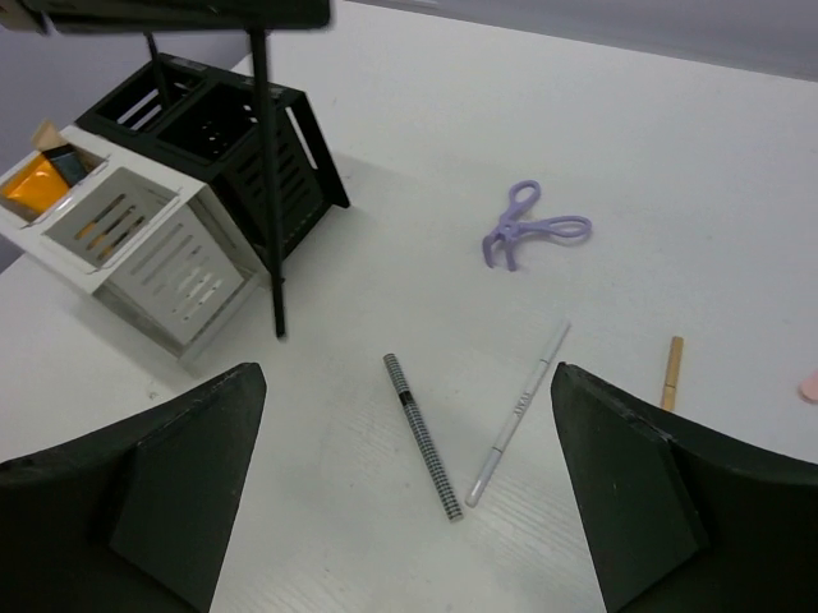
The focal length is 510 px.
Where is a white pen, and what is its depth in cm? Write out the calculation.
Position in the image: (550, 351)
Endpoints: (469, 504), (567, 319)
Size in the image = √((567 - 469)² + (504 - 319)²) = 209 px
Physical size ≈ 15.2 cm
Depth = focal length × physical size / size in the image = 510 × 15.2 / 209 = 37.1 cm
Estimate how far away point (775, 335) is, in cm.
34.2
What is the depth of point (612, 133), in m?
0.47
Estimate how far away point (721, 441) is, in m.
0.09
